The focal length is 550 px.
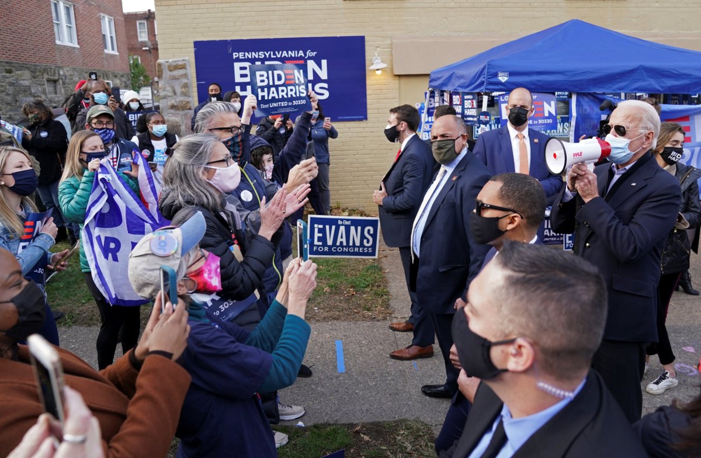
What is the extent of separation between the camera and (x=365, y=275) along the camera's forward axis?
7.54 m

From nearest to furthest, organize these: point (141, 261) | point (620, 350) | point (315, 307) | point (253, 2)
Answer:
point (141, 261), point (620, 350), point (315, 307), point (253, 2)

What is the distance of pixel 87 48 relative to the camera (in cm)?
2786

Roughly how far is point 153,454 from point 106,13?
34375mm

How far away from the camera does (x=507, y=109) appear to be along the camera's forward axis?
5797 mm

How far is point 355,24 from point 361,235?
24.8 feet

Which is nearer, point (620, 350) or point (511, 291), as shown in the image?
point (511, 291)

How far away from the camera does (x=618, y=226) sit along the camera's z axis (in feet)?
9.68

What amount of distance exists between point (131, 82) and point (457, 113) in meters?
34.6

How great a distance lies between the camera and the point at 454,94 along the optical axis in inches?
328

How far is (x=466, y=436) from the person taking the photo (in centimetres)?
177

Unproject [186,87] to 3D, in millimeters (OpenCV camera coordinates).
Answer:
(-3085, -2656, 10289)

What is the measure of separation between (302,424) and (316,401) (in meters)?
0.34

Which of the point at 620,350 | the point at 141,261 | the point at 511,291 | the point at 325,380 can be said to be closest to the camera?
the point at 511,291

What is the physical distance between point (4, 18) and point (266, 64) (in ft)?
64.2

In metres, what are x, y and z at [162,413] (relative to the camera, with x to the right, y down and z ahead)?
(-0.58, 0.57, 1.70)

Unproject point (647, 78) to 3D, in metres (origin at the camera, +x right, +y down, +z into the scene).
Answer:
(3.62, -1.83, 6.66)

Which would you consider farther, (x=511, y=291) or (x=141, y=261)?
(x=141, y=261)

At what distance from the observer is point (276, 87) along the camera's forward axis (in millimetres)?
5754

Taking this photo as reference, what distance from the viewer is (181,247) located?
6.79ft

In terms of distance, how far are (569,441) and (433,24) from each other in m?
10.1

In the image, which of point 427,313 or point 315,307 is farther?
point 315,307

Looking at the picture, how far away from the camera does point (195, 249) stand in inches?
88.4
